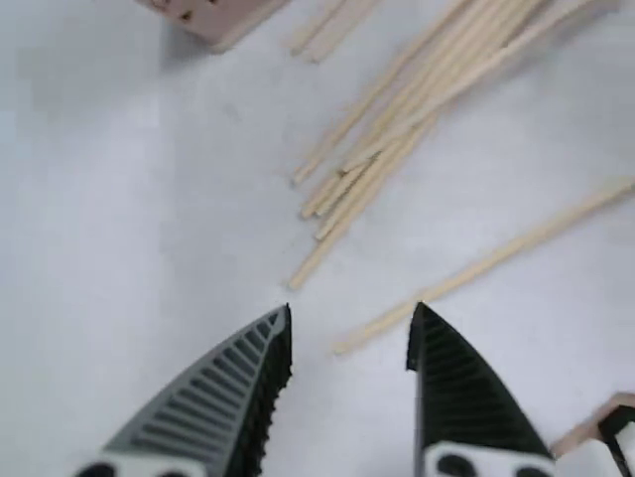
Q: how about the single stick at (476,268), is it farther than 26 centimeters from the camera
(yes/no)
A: no
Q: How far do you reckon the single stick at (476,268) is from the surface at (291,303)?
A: 8.9 centimeters
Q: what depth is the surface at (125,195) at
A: 25.0 centimeters
